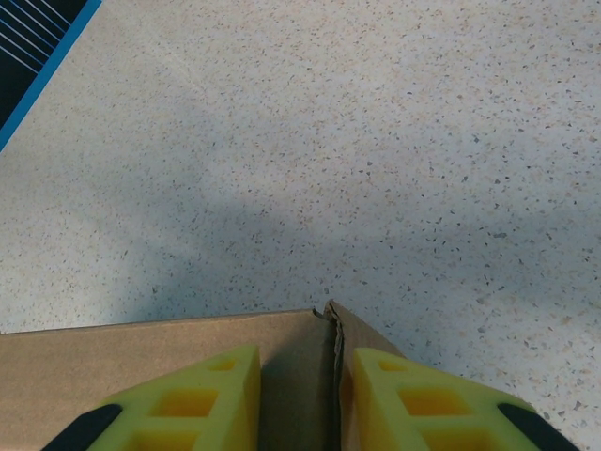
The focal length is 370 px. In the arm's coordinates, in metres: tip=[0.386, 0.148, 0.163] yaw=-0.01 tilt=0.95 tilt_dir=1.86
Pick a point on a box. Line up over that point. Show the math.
Box: at (57, 373)
Going straight down, the gripper lands at: (307, 365)
Offset right in the image ≈ -0.084 m
Offset up in the image ≈ 0.000 m
Image right, in the arm's axes = (cos(yaw), sin(yaw)) = (cos(-0.01), sin(-0.01)) = (1.000, -0.010)
Image up, in the arm's axes = (-sin(yaw), cos(yaw)) = (0.010, 1.000)
Move = offset right * image right + offset up * image up = -0.084 * (1.000, -0.010) + 0.000 * (0.010, 1.000) = (-0.084, 0.001) m
Target = tip + move = (0.386, 0.148) + (-0.084, 0.001) = (0.302, 0.149) m
Length of the move = sqrt((-0.084)^2 + 0.001^2) = 0.084 m
Lined up before the move (within 0.02 m)? 0.084 >= 0.02, so no
